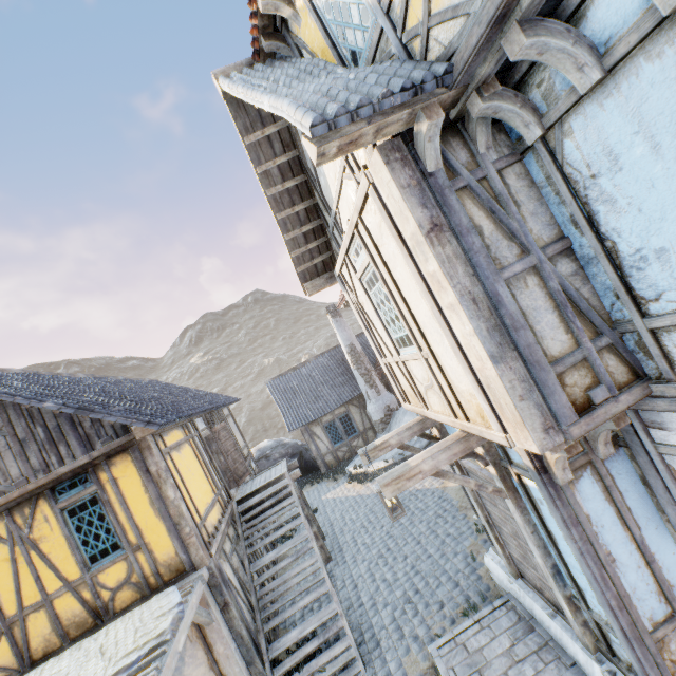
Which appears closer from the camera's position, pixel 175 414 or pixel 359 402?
pixel 175 414

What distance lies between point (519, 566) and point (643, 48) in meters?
6.28

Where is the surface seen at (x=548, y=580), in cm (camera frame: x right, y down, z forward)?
(259, 298, 416)

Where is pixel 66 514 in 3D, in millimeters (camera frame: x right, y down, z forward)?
(-5218, 3394, 6484)

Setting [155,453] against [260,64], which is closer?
[260,64]

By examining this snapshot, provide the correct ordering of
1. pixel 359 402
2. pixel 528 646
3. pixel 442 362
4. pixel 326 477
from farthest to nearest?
1. pixel 359 402
2. pixel 326 477
3. pixel 528 646
4. pixel 442 362

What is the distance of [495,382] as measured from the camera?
297 cm

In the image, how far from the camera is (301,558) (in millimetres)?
11422

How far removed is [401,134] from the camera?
2.96 m

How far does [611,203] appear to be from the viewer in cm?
258

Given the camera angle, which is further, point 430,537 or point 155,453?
point 430,537

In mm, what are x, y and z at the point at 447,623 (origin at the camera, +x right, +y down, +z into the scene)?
(2095, 5475, 6477)

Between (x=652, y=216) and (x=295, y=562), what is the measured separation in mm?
12836

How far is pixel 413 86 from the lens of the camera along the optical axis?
2.49 m

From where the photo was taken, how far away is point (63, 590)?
6.29m

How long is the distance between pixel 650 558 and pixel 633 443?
1.19 metres

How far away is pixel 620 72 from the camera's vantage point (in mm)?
2191

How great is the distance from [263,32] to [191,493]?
28.4ft

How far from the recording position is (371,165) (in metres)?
3.21

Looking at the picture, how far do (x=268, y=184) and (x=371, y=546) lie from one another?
33.1ft

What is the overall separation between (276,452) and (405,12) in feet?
65.0

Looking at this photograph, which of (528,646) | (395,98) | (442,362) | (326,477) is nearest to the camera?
(395,98)

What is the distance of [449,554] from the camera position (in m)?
8.20
